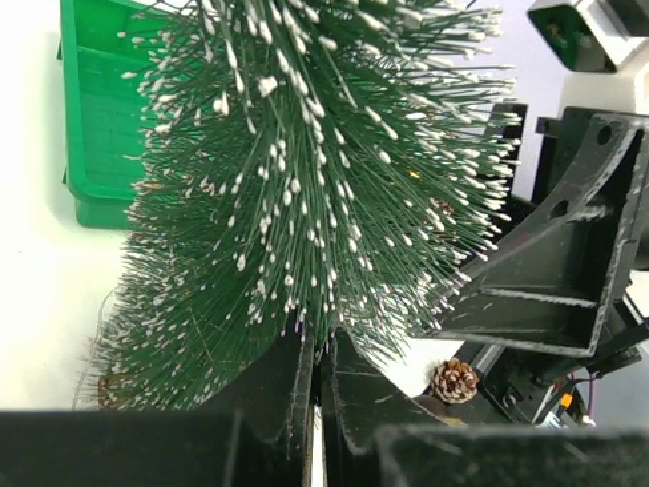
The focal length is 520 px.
The real-world distance between the pine cone near 452,382 and the tree near 325,181 is approximately 17.3 inches.
Measured across, the pine cone near 452,382 comes to 1.8 inches.
Along the camera's viewing axis, the tree near 325,181 is 4.8 inches out.
